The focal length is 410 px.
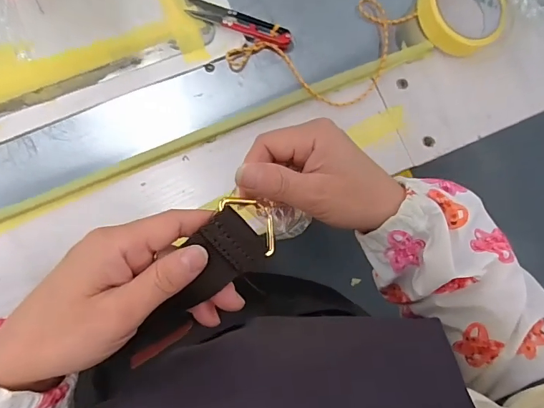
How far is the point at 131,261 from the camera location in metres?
0.215

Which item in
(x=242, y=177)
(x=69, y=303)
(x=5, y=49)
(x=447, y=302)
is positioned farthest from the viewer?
(x=5, y=49)

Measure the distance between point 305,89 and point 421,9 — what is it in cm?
15.5

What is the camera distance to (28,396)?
0.672ft

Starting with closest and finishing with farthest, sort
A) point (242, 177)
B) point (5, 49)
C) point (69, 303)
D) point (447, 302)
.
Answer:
point (69, 303), point (242, 177), point (447, 302), point (5, 49)

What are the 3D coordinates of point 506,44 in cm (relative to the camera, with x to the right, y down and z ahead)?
(25.9, -17.6, 43.9)

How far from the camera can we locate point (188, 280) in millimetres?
224

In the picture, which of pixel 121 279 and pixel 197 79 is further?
pixel 197 79

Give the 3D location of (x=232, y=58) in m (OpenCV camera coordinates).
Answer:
(-0.038, -0.144, 0.415)

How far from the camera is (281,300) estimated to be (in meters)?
0.444

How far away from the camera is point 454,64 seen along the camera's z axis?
17.39 inches

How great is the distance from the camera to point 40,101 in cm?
40.0

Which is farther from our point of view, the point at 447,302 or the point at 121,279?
the point at 447,302

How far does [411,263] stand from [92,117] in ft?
1.052

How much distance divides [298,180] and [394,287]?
0.115m

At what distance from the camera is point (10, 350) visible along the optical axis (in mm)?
201

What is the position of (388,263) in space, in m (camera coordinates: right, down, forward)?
(0.076, 0.039, 0.262)

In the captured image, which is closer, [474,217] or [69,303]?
[69,303]

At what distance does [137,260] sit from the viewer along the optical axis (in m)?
0.218

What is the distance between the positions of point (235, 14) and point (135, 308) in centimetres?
32.4

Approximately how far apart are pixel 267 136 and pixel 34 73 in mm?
279

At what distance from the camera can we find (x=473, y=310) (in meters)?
0.255

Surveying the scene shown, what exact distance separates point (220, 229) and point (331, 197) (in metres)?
0.066
